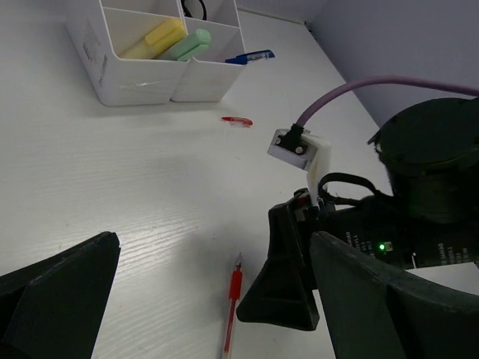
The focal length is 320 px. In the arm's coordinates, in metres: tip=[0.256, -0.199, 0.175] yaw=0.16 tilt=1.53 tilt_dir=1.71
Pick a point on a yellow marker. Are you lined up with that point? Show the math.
Yellow marker: at (154, 39)
Spot straight below the gripper: (128, 326)
Offset right in the image ≈ -0.042 m (as if seen from straight overhead; perspective puts the point's pixel right of the landing spot)
Offset up in the image ≈ 0.287 m
Image right, in the arm's axes = (cos(yaw), sin(yaw)) = (cos(0.16), sin(0.16)) = (0.987, 0.159)
Image up, in the arm's axes = (-sin(yaw), cos(yaw)) = (-0.159, 0.987)
Move = offset right × image right + offset up × image up = -0.042 × (0.987, 0.159) + 0.287 × (-0.159, 0.987) = (-0.087, 0.277) m
Goal = tip + move = (0.256, -0.199) + (-0.087, 0.277) = (0.169, 0.078) m
Distance to move = √((-0.087)² + 0.277²) = 0.290 m
Lined up (within 0.02 m)? 0.290 ≥ 0.02, so no
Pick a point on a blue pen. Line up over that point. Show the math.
Blue pen: at (250, 56)
Spot straight below the gripper: (128, 326)
Offset right in the image ≈ 0.081 m
Offset up in the image ≈ 0.332 m
Image right, in the arm's axes = (cos(yaw), sin(yaw)) = (cos(0.16), sin(0.16)) = (0.987, 0.159)
Image up, in the arm's axes = (-sin(yaw), cos(yaw)) = (-0.159, 0.987)
Move = offset right × image right + offset up × image up = 0.081 × (0.987, 0.159) + 0.332 × (-0.159, 0.987) = (0.027, 0.341) m
Goal = tip + move = (0.256, -0.199) + (0.027, 0.341) = (0.283, 0.142) m
Distance to move = √(0.027² + 0.341²) = 0.342 m
Lined up before the move (within 0.02 m)? 0.342 ≥ 0.02, so no
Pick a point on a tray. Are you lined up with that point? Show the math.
Tray: at (137, 87)
Spot straight below the gripper: (128, 326)
Offset right in the image ≈ -0.044 m (as if seen from straight overhead; perspective puts the point's pixel right of the landing spot)
Offset up in the image ≈ 0.248 m
Image right, in the arm's axes = (cos(yaw), sin(yaw)) = (cos(0.16), sin(0.16)) = (0.987, 0.159)
Image up, in the arm's axes = (-sin(yaw), cos(yaw)) = (-0.159, 0.987)
Move = offset right × image right + offset up × image up = -0.044 × (0.987, 0.159) + 0.248 × (-0.159, 0.987) = (-0.083, 0.238) m
Goal = tip + move = (0.256, -0.199) + (-0.083, 0.238) = (0.173, 0.039) m
Distance to move = √((-0.083)² + 0.238²) = 0.252 m
Lined up (within 0.02 m)? 0.252 ≥ 0.02, so no
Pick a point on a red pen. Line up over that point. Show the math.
Red pen: at (230, 323)
Spot straight below the gripper: (128, 326)
Offset right in the image ≈ 0.095 m
Offset up in the image ≈ 0.014 m
Image right, in the arm's axes = (cos(yaw), sin(yaw)) = (cos(0.16), sin(0.16)) = (0.987, 0.159)
Image up, in the arm's axes = (-sin(yaw), cos(yaw)) = (-0.159, 0.987)
Move = offset right × image right + offset up × image up = 0.095 × (0.987, 0.159) + 0.014 × (-0.159, 0.987) = (0.092, 0.029) m
Goal = tip + move = (0.256, -0.199) + (0.092, 0.029) = (0.348, -0.170) m
Distance to move = √(0.092² + 0.029²) = 0.096 m
Lined up before the move (within 0.02 m)? 0.096 ≥ 0.02, so no
